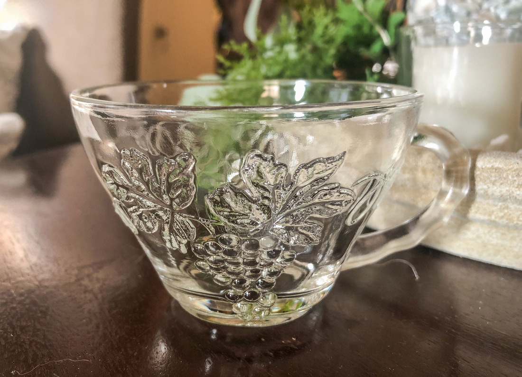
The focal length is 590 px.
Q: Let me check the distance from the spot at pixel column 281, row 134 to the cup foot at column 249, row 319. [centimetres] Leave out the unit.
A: 5.1
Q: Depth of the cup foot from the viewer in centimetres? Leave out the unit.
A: 15.1
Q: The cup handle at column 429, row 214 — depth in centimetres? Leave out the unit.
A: 16.9
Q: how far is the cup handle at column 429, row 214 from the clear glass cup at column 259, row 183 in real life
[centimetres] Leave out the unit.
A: 6.2
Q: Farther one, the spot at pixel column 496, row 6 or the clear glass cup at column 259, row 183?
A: spot at pixel column 496, row 6
